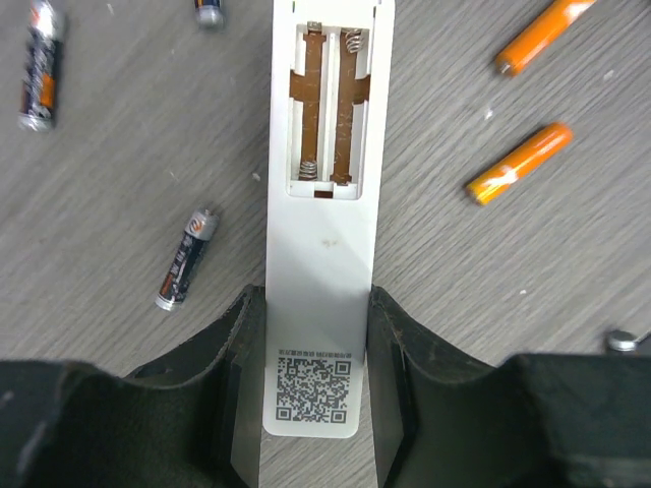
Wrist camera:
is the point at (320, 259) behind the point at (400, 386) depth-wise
yes
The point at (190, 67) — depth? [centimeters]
14.7 cm
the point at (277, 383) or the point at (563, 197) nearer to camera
the point at (277, 383)
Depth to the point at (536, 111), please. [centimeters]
15.7 cm
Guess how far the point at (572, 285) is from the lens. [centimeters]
17.4 cm
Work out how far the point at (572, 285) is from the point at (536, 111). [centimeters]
7.7 cm
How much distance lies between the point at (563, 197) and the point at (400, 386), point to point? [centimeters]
13.1 cm
